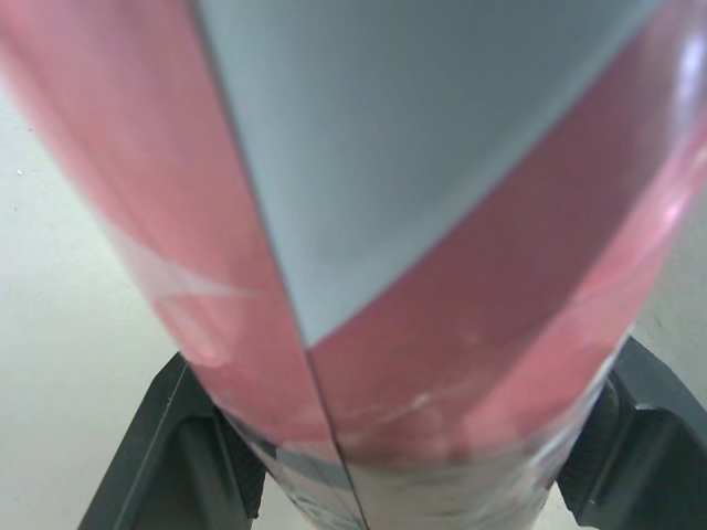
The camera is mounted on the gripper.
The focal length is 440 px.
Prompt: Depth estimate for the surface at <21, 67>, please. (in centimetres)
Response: 7.3

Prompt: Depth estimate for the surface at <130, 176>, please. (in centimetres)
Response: 6.1

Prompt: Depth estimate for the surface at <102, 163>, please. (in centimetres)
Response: 6.6

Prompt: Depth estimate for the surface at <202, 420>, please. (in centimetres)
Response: 6.2

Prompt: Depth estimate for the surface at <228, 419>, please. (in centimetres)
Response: 6.4

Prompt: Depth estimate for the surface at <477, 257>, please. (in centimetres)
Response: 5.2

